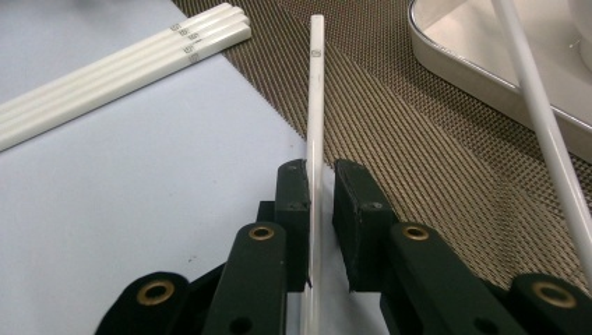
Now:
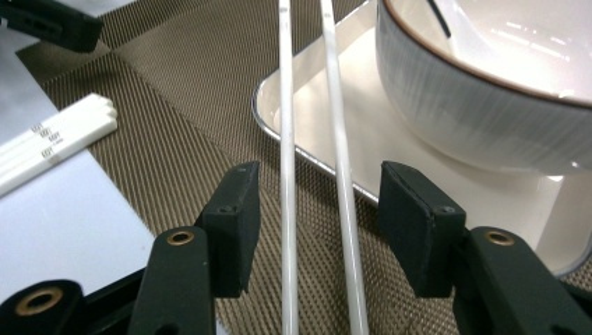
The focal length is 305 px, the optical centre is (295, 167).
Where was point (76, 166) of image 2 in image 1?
[213, 67]
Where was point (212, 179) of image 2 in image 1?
[357, 92]
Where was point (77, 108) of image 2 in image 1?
[212, 13]
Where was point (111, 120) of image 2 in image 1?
[246, 27]
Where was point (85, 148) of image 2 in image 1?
[219, 53]
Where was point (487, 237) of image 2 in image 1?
on the gripper
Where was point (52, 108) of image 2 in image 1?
[181, 15]
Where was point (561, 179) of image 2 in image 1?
out of view
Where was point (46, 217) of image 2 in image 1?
[190, 109]
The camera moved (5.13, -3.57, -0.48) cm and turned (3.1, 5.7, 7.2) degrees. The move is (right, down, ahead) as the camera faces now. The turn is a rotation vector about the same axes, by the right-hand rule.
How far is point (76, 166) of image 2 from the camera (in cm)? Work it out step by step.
In image 1: (213, 67)
Lens distortion: small
Corrected for the turn = (213, 67) rotated by (-3.1, -5.7, -7.2) degrees = (170, 95)
Disparity in x = 170 - 76 = 94 px
Pixels from centre = 170 - 295 = -125 px
Depth = (focal length · move right - pixels from centre · move ahead) / disparity = (305 · 5.13 - (-125) · (-0.48)) / 94 = (1564.65 - 60) / 94 = 1504.65 / 94 = 16.0 cm
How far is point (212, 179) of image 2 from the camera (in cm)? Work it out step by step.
In image 1: (357, 92)
Lens distortion: small
Corrected for the turn = (357, 92) rotated by (-3.1, -5.7, -7.2) degrees = (317, 105)
Disparity in x = 317 - 212 = 105 px
Pixels from centre = 317 - 295 = 22 px
Depth = (focal length · move right - pixels from centre · move ahead) / disparity = (305 · 5.13 - 22 · (-0.48)) / 105 = (1564.65 - (-10.56)) / 105 = 1575.21 / 105 = 15.0 cm
